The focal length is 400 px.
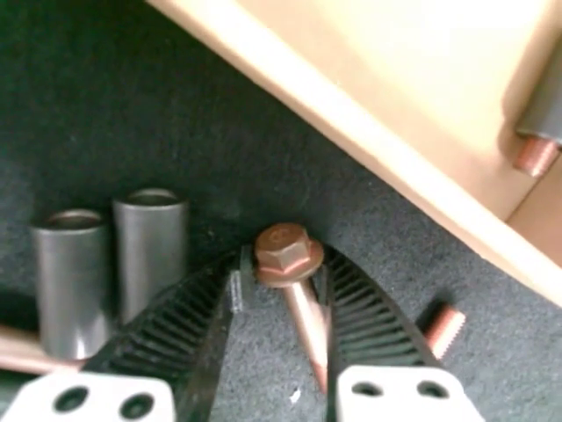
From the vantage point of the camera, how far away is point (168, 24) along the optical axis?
0.299 feet

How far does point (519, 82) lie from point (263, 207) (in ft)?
0.275

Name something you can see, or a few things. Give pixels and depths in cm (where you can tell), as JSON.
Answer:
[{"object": "gripped bolt", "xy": [286, 251], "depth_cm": 10.3}, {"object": "cardboard box", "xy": [370, 140]}]

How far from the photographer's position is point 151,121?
9.8cm

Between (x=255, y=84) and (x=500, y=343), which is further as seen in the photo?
(x=500, y=343)

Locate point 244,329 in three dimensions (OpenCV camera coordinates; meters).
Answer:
(-0.009, 0.039, 0.125)

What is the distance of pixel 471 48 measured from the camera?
0.112 m

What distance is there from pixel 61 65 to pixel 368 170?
0.269 feet

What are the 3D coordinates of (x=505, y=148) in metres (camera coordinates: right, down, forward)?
(0.072, -0.018, 0.124)

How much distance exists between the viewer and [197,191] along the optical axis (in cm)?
10.7

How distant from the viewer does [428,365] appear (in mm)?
78

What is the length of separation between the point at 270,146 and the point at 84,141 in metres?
0.046

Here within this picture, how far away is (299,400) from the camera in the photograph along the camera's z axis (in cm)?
14.1

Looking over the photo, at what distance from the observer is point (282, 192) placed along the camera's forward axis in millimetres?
113

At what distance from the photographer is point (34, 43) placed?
0.285 feet

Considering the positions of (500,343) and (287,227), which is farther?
(500,343)
